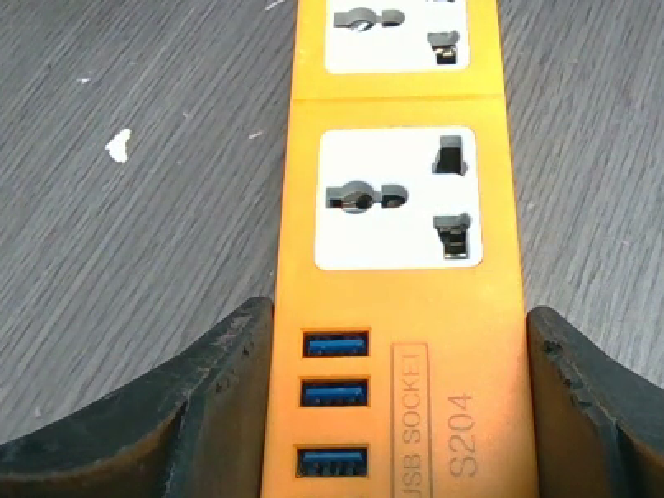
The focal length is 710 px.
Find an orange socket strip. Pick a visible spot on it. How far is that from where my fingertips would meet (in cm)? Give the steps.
Where the fingertips would meet: at (399, 321), depth ≈ 14.9 cm
Orange socket strip: at (397, 165), depth ≈ 15.2 cm
Forward = object depth − fingertip depth = 15.2 − 14.9 = 0.3 cm
Right of the fingertips ≈ 0.0 cm
Down from the fingertips ≈ -3.3 cm
Total distance = √(forward² + right² + down²) = √(0.3² + 0.0² + (-3.3)²) = 3.3 cm
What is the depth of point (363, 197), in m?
0.15
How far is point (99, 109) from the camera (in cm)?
20.0
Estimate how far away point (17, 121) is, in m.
0.20
